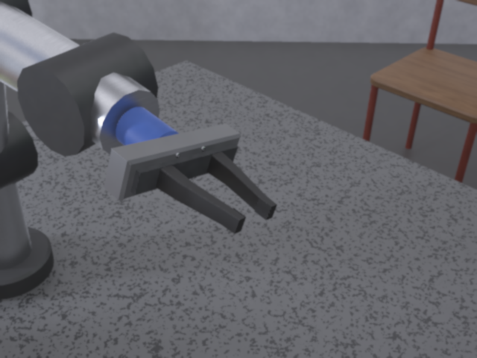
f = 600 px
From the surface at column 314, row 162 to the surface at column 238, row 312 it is 16 inches.
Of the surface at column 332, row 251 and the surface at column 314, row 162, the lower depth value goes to the surface at column 332, row 251.
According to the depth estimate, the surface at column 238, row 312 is 33 inches from the camera.
